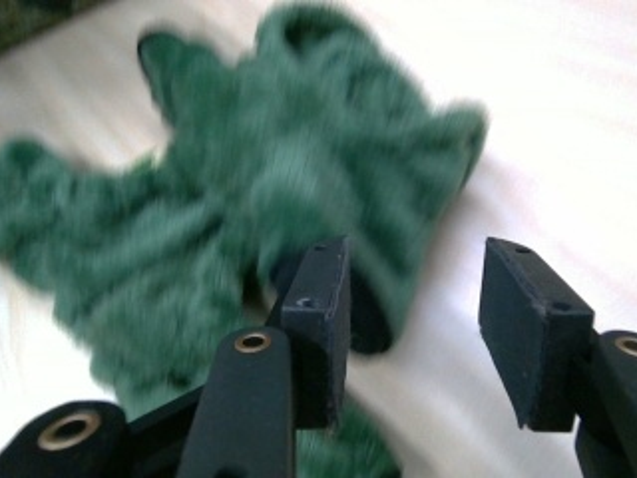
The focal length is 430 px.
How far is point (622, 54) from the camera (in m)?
0.231
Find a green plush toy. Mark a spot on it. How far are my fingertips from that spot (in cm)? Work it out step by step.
Where the fingertips would meet: at (407, 264), depth ~ 11.2 cm
Green plush toy: at (313, 154), depth ~ 15.4 cm
Ahead = object depth - fingertip depth = 15.4 - 11.2 = 4.2 cm
Right of the fingertips ~ -3.0 cm
Down from the fingertips ~ -3.7 cm
Total distance = sqrt(ahead**2 + right**2 + down**2) = sqrt(4.2**2 + (-3.0)**2 + (-3.7)**2) = 6.4 cm
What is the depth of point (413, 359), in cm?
16.2
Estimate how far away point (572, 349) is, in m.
0.071
